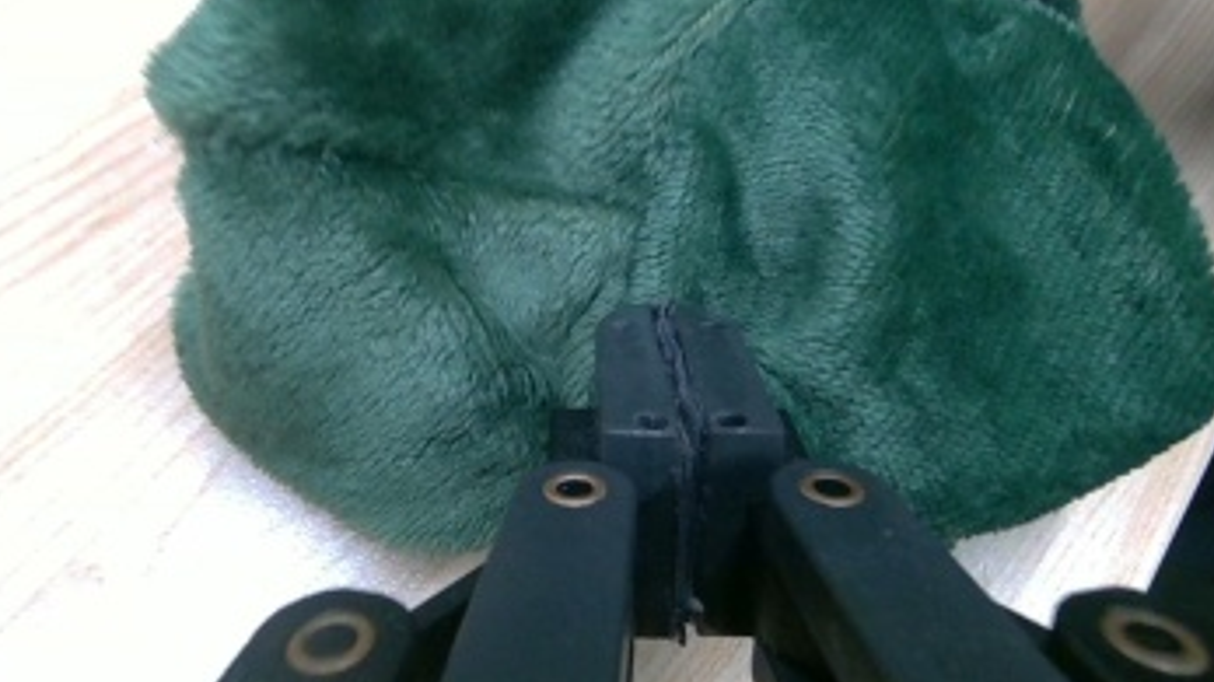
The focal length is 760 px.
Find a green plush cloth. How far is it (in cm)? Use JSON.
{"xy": [533, 113], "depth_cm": 12.0}
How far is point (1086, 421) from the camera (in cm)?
10.5
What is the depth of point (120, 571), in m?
0.116
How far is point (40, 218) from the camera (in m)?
0.136
